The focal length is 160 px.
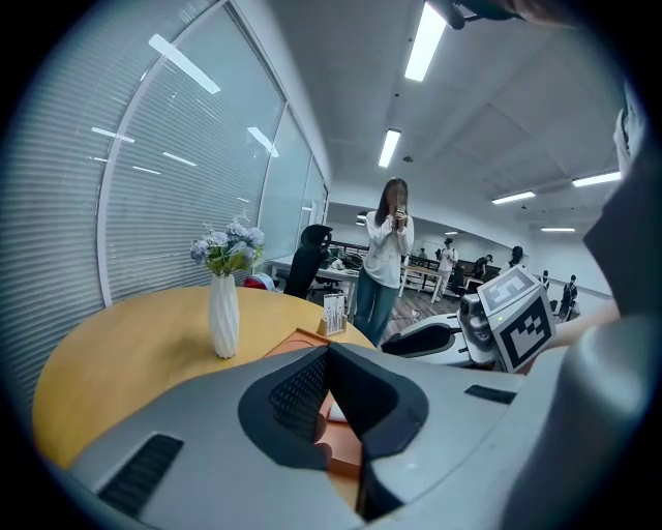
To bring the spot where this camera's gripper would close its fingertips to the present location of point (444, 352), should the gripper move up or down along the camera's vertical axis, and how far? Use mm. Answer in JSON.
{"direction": "down", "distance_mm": 41}

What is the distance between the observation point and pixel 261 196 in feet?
4.072

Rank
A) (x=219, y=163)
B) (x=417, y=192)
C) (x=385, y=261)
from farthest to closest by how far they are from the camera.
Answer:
(x=417, y=192) → (x=385, y=261) → (x=219, y=163)

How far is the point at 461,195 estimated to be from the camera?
320.9 centimetres

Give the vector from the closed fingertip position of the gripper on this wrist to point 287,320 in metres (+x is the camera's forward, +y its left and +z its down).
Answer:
(0.467, 0.181, 0.161)

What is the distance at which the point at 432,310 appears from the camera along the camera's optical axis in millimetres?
3004

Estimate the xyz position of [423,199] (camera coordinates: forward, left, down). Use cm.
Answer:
(351.4, -237.7, -170.9)

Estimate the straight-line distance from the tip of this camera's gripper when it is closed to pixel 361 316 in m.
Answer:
1.283

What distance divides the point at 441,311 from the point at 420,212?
8.146 ft

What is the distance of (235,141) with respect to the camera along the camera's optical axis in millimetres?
761

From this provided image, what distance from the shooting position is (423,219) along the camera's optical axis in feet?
12.197

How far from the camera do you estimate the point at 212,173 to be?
0.696 metres

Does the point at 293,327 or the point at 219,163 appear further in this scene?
the point at 219,163

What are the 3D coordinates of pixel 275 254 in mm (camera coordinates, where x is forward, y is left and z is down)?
(1780, 658, -133)

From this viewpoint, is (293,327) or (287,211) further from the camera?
(287,211)

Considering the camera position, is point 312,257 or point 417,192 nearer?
point 312,257

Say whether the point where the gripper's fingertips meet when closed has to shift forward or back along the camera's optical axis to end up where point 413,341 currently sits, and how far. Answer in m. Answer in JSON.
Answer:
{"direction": "forward", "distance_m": 0.086}

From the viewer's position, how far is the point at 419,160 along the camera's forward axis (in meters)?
2.926

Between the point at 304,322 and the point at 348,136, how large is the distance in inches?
141.83

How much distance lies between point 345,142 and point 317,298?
325.3 centimetres

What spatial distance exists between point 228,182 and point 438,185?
4475 mm

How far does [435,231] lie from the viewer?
4094mm

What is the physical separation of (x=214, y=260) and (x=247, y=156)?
3.646ft

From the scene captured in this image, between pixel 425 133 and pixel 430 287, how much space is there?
156.37 inches

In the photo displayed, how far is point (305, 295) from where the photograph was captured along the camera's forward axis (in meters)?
1.142

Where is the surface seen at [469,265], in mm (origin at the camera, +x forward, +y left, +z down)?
(3706, -4033, 4)

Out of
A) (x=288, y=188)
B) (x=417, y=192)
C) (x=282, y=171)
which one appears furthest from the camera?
(x=417, y=192)
